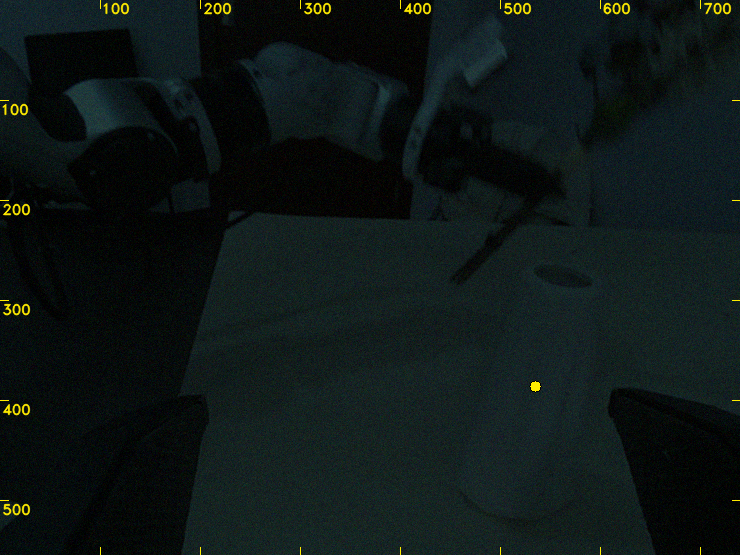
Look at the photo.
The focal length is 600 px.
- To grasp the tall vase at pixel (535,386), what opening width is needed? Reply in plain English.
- Maybe 5.8cm.
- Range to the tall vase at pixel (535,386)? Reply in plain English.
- Maybe 31.7cm.
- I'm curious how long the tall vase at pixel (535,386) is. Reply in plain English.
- 15.2cm.
